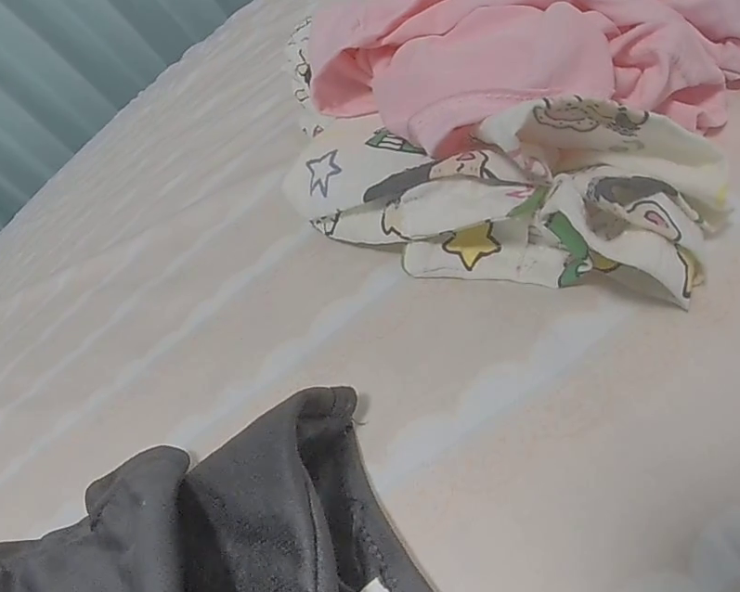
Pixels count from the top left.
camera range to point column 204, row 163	43.3 cm
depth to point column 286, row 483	13.3 cm
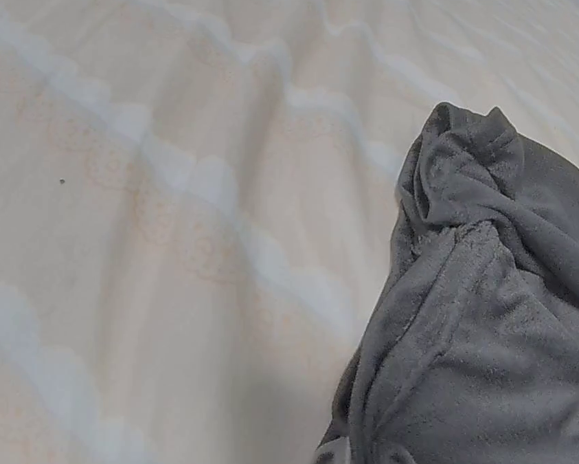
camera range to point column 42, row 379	8.8 cm
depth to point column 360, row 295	11.8 cm
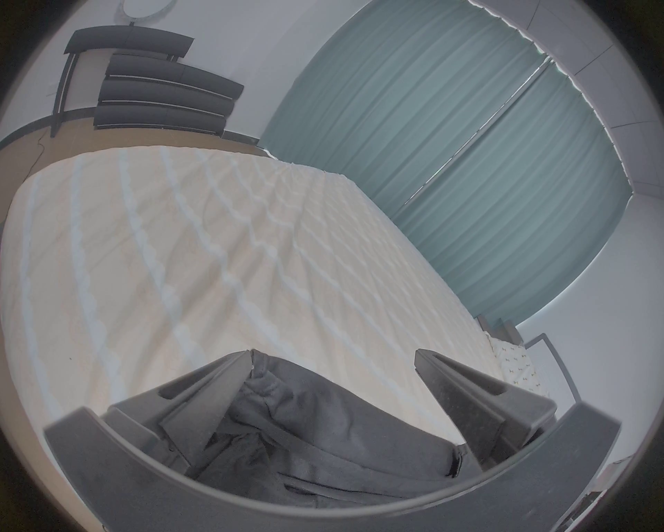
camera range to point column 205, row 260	19.0 cm
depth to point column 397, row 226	148.9 cm
